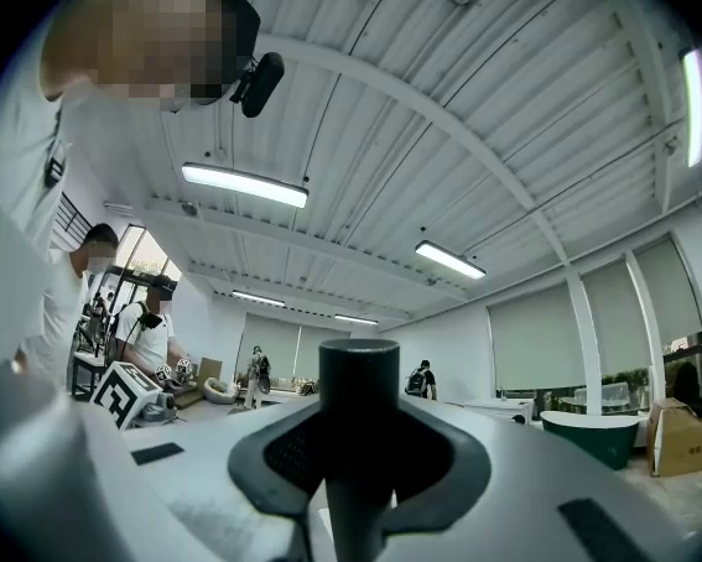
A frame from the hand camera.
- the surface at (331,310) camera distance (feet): 17
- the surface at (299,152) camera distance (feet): 5
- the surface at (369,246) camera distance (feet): 8
